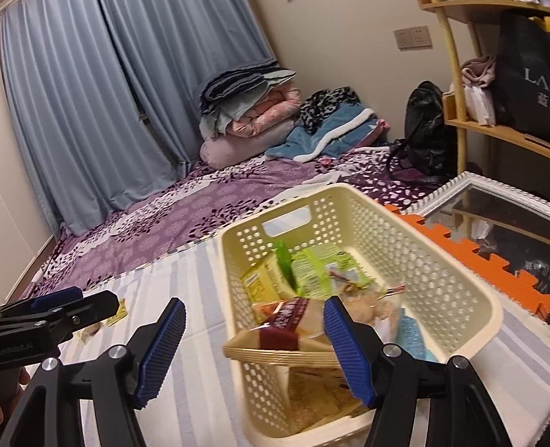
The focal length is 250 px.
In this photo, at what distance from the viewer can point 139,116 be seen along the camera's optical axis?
124.5cm

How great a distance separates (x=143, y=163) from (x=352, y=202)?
4.748 feet

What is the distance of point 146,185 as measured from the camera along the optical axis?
4.768 ft

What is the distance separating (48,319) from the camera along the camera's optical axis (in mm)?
89

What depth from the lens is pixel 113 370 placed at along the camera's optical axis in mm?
57

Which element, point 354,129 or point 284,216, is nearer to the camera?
point 284,216

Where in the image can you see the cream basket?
[473, 293]

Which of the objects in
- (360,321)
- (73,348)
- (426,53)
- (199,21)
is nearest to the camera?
(360,321)

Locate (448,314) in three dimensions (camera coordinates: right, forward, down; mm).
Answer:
(160, 179, 79)

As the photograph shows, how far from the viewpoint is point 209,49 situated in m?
1.417

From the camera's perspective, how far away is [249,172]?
1162mm

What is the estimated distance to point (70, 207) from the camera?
1.240 meters

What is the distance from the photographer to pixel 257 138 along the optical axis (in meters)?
1.349

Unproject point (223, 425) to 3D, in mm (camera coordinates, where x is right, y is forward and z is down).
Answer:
(-49, 195, 207)

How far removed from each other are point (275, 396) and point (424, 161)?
0.793 metres

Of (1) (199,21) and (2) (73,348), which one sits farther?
(1) (199,21)

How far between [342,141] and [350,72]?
40.9cm

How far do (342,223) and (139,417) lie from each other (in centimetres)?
39.3
